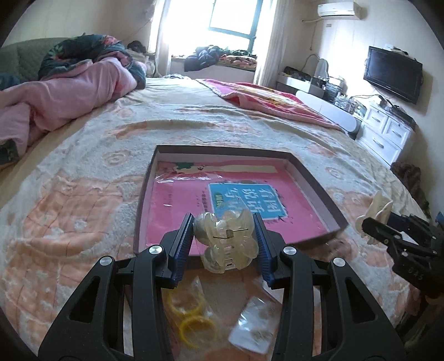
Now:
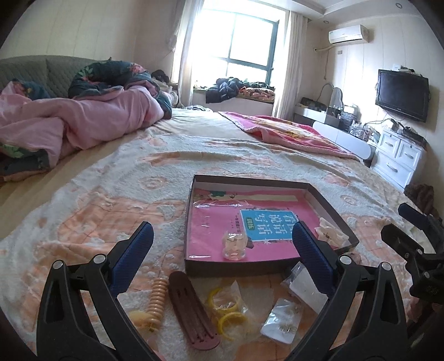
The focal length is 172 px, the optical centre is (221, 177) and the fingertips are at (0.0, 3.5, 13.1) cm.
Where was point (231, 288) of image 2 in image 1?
[192, 287]
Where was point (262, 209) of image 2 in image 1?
[234, 182]
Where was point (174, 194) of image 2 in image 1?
[136, 169]
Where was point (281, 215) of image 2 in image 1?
[257, 189]
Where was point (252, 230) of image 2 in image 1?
[222, 209]
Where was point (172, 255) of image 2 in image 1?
[128, 243]
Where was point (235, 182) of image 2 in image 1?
[204, 151]
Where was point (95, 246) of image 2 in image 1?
[54, 239]
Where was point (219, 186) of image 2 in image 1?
[186, 157]
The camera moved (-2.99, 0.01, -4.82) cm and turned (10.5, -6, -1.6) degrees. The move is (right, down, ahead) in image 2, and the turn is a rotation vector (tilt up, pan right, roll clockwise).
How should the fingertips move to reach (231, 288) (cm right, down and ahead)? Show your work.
Same point in image 1: (192, 287)
Lens distortion: large, but it has little effect on this depth
Without the rotation = (192, 287) rotated by (-10.5, 6, 1.6) degrees = (203, 335)
Parallax in y = 335 - 288 = 47 px
Pixels from centre = 335 - 177 = 158 px
Depth = (focal length * move down - pixels from centre * move ahead) / parallax = (172 * 0.01 - 158 * (-4.82)) / 47 = (1.72 - (-761.56)) / 47 = 763.28 / 47 = 16.2 cm
Right of the camera ≈ 1.1 cm
Down from the camera ≈ 12.5 cm
From the fingertips = (right, down, depth) - fingertips = (1.1, 12.5, 16.2) - (0.0, 3.5, 13.1) = (1.1, 9.0, 3.1) cm
Would the fingertips close on that exact spot? no
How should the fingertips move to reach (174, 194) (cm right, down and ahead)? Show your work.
Same point in image 1: (136, 169)
Lens distortion: too large to triangulate
Depth ≈ 36.9 cm
Right of the camera ≈ -10.5 cm
Down from the camera ≈ 3.9 cm
From the fingertips = (right, down, depth) - fingertips = (-10.5, 3.9, 36.9) - (0.0, 3.5, 13.1) = (-10.5, 0.4, 23.8) cm
Would the fingertips close on that exact spot? no
